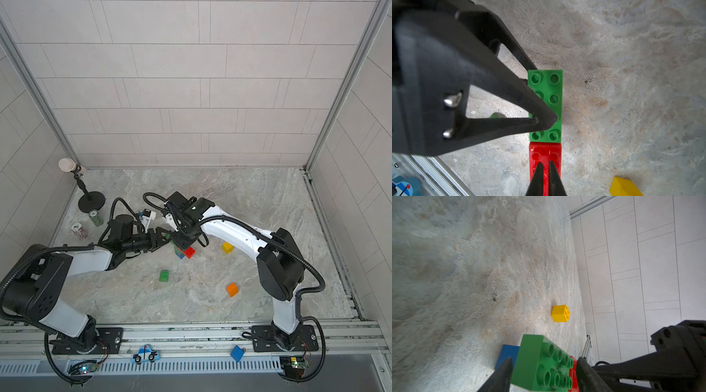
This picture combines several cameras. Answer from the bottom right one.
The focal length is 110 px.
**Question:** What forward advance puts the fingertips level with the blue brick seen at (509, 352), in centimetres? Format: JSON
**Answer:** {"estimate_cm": 3.6}

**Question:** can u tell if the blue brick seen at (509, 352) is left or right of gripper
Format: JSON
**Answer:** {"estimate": "left"}

